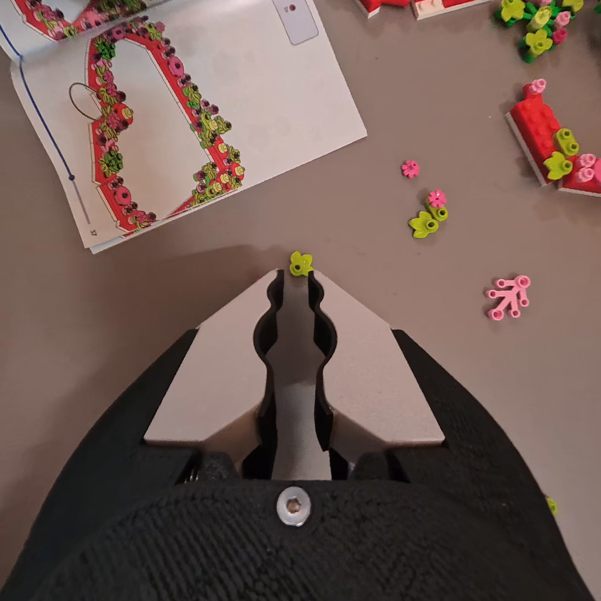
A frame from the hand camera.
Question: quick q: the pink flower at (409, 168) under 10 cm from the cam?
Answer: no

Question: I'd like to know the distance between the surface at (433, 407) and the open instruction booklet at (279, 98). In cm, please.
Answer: roughly 18 cm

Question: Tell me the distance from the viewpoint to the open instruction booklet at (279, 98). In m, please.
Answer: Close to 0.17 m.

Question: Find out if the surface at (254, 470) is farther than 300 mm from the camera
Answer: no

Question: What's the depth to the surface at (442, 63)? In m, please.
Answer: The camera is 0.18 m from the surface at (442, 63).

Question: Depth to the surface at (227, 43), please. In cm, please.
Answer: Depth: 17 cm.

